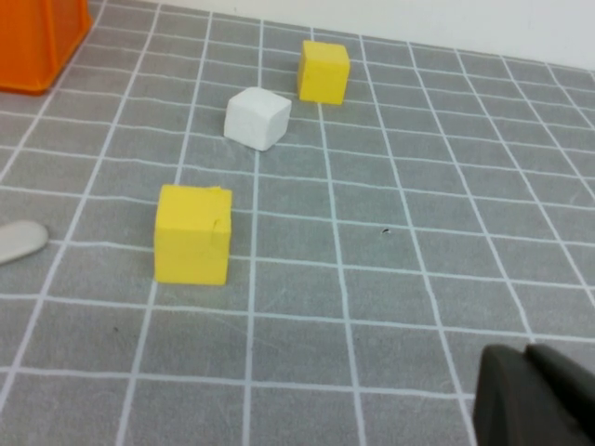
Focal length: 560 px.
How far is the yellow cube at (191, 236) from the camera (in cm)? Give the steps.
Actual span ≈ 4.7 cm
Edges: (189, 283), (195, 187)
Apparent span = √((195 − 189)² + (283 − 187)²) = 96 px
Depth = focal length × actual span ÷ apparent span = 560 × 4.7 ÷ 96 = 27.4 cm
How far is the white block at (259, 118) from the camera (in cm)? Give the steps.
Actual span ≈ 4.4 cm
Edges: (227, 108), (286, 128)
Apparent span = √((286 − 227)² + (128 − 108)²) = 62 px
Depth = focal length × actual span ÷ apparent span = 560 × 4.4 ÷ 62 = 39.7 cm
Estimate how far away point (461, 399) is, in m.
0.257
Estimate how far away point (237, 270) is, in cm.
29.3
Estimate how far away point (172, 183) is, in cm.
33.9
